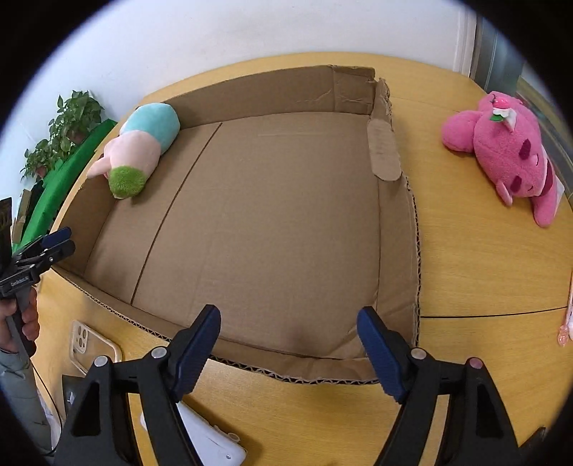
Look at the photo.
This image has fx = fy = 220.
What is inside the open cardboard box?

a blue, pink and green soft toy

What's the z-distance of point <363, 197> from the camera, in inches? Round it.

Depth: 9 inches.

Distance, point <232, 167> to the yellow wooden table at <476, 272>, in inches? Round it.

Straight line: 13 inches.

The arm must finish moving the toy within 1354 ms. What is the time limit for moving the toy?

1354 ms

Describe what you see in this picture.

A shallow open cardboard box sits on a wooden table with a multicoloured soft toy in its corner, a pink plush toy off to the right, a green plant at the left, and black gripper fingers in front.

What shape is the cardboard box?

roughly rectangular

Using depth, how far is point <187, 79> from point <245, 208>, in inches? Round it.

My estimate is 33 inches.

